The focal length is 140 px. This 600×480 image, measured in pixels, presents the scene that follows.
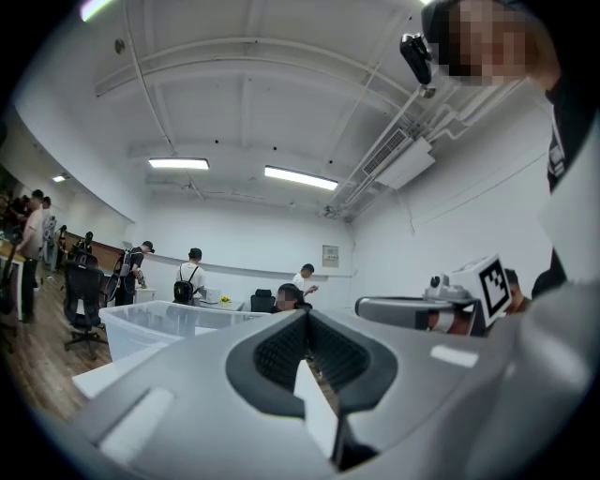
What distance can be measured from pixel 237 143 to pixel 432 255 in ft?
11.778

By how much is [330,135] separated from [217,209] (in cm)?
291.4

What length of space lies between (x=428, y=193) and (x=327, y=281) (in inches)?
105.56

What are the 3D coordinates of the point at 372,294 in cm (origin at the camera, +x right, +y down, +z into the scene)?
(144.6, 114.0, 262.5)

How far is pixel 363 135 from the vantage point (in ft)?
6.048

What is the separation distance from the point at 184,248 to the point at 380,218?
14.427 feet

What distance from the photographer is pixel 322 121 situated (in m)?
1.713

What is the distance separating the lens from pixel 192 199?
298.7cm

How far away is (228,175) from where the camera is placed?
273.2cm

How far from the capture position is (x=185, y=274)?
1612mm

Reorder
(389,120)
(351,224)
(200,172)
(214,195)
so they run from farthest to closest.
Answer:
(351,224) > (214,195) > (200,172) > (389,120)

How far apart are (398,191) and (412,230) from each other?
80.5 cm

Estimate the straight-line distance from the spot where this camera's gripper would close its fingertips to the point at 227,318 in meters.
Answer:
0.788

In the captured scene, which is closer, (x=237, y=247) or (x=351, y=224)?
(x=237, y=247)

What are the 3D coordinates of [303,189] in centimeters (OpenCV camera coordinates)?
(2.4, -114.7, 315.3)

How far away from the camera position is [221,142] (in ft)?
6.590

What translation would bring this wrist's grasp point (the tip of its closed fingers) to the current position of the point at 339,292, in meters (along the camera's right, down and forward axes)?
(0.896, 1.236, 3.113)

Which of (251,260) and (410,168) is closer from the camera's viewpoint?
(410,168)

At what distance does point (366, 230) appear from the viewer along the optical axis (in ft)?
10.410

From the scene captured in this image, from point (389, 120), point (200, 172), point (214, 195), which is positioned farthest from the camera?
point (214, 195)

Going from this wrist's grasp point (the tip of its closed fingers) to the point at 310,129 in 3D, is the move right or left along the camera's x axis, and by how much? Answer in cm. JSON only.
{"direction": "right", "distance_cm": 12.3}

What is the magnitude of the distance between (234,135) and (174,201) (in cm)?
246.2

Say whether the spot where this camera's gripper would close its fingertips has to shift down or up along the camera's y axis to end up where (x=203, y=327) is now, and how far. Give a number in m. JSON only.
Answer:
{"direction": "down", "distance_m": 0.421}

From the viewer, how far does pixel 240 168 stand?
2561mm

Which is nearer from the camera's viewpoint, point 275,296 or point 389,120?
point 389,120

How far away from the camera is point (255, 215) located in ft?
10.724

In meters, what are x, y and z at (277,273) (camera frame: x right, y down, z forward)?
(-0.556, 0.748, 3.048)
